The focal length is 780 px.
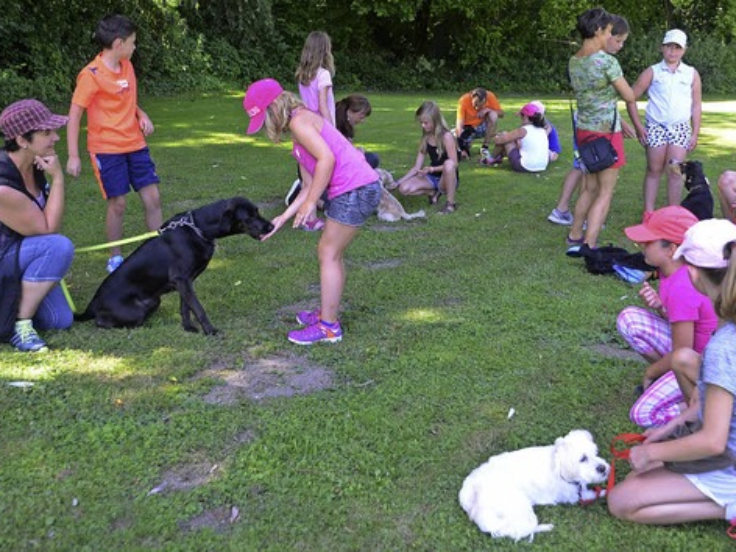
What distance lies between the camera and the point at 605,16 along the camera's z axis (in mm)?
5878

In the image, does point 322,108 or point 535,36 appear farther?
point 535,36

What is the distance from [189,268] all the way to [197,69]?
19041 millimetres

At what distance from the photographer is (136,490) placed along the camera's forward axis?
323 centimetres

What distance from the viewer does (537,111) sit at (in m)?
10.1

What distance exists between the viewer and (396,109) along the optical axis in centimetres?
1764

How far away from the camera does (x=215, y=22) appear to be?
23.0 meters

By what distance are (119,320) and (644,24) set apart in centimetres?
3020

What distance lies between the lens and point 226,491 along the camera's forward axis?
10.5ft

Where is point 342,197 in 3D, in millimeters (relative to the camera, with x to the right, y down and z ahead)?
(-144, -444, 4401)

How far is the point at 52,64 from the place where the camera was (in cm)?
1783

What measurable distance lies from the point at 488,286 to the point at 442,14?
79.0 ft

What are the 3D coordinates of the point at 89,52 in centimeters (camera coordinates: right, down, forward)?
(-680, -548, 1938)

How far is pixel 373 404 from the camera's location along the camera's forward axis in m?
3.90

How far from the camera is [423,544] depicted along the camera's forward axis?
2873 millimetres

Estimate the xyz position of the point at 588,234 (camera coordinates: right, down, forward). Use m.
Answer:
(1.77, -0.33, 6.16)

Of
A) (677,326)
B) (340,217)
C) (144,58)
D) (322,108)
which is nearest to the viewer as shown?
(677,326)

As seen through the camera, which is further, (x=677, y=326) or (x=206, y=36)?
(x=206, y=36)

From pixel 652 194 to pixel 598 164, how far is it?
1.46 m

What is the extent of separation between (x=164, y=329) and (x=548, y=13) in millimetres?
25994

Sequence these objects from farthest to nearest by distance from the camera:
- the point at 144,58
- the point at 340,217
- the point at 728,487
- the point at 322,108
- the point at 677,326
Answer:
the point at 144,58
the point at 322,108
the point at 340,217
the point at 677,326
the point at 728,487

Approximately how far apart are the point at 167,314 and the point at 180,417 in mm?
1495
